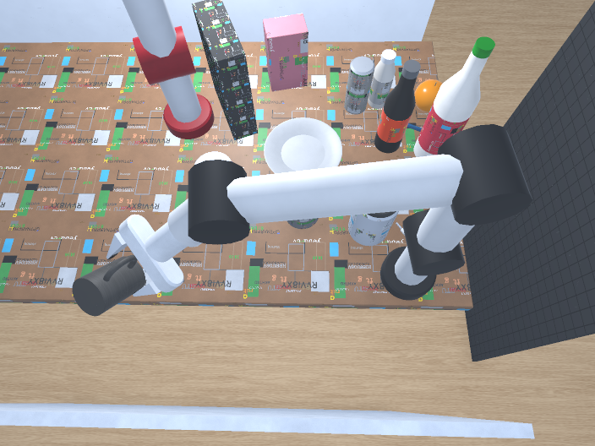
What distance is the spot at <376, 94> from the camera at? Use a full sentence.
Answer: Relative to the camera, the spot at <376, 94> sits at a depth of 946 mm.
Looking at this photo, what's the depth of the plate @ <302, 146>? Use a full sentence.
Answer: The camera depth at the plate @ <302, 146> is 940 mm.
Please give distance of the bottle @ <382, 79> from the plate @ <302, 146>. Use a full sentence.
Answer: The distance separating the bottle @ <382, 79> and the plate @ <302, 146> is roughly 229 mm.
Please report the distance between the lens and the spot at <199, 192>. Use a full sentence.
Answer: The distance from the camera to the spot at <199, 192> is 499 mm.
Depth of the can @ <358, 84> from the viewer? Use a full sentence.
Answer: The distance between the lens and the can @ <358, 84> is 888 mm.
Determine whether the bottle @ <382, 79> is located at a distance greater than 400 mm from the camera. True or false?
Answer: true
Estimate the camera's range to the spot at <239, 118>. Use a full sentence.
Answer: The spot at <239, 118> sits 894 mm from the camera.
